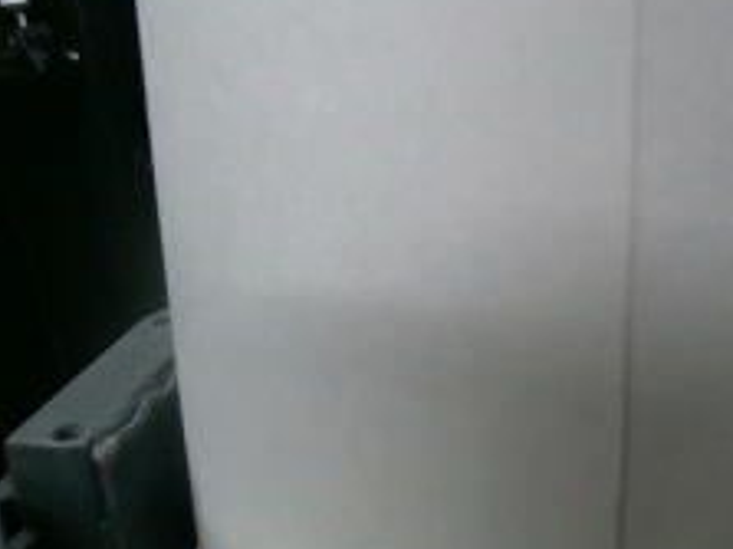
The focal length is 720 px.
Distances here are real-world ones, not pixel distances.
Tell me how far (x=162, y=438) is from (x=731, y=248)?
59 millimetres

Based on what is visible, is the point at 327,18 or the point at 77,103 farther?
the point at 77,103

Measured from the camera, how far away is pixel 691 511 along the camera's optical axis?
0.173ft

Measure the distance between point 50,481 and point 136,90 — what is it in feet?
4.657

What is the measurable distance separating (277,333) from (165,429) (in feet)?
0.090

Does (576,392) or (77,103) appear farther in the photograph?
(77,103)

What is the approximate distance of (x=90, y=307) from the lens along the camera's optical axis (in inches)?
57.16

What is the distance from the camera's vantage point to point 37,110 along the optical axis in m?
1.335

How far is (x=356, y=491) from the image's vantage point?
58 mm

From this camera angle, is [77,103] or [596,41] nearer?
[596,41]

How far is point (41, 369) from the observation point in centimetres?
144.6

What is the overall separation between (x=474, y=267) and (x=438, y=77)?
0.013 meters

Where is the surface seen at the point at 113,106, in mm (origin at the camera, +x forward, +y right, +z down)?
(1341, -443, -297)

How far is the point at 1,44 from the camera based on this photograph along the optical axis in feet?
4.206

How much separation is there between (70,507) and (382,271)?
1.60 inches

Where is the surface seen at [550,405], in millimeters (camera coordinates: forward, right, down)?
(52, 14, 10)

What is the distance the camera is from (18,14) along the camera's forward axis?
1.272 metres

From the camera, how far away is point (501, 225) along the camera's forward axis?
5.0 cm

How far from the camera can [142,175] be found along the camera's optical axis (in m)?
1.415

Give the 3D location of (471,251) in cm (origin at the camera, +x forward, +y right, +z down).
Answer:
(5.0, 0.8, -0.2)

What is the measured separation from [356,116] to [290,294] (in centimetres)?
1.5
